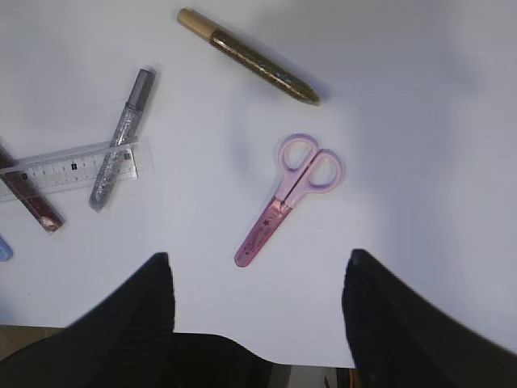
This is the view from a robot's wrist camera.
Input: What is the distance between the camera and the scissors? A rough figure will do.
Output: 32 cm.
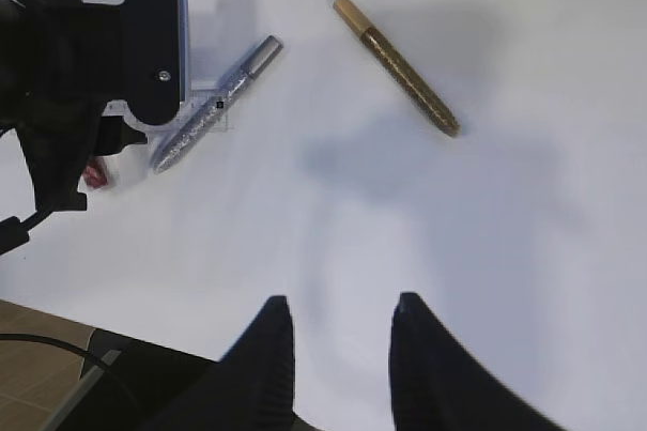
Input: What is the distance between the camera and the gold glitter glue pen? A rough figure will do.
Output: 37 cm.
